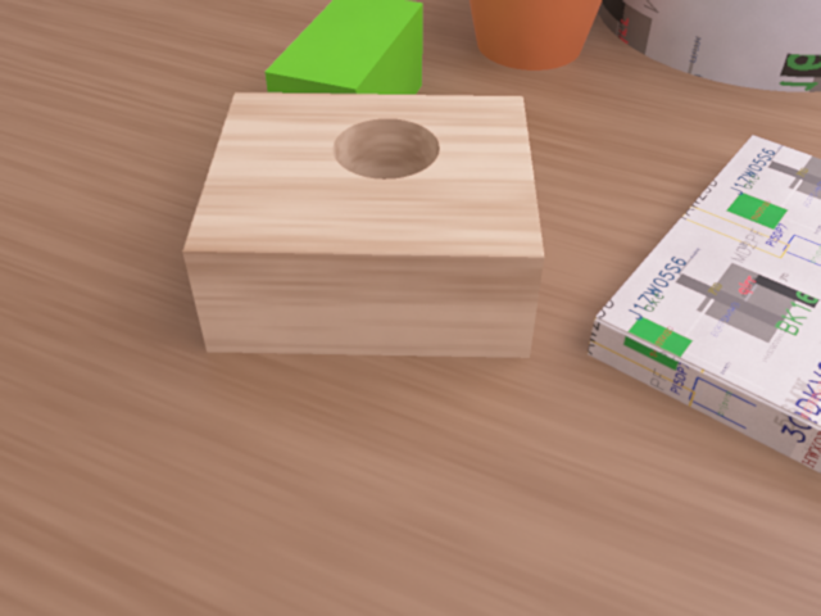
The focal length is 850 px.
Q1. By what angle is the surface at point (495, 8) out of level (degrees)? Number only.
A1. 78

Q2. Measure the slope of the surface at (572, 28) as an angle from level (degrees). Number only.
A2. 77

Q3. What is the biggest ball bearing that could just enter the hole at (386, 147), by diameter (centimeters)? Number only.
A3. 4

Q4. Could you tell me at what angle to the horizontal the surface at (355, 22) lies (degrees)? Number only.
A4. 0

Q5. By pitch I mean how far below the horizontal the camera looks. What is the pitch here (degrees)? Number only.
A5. 45

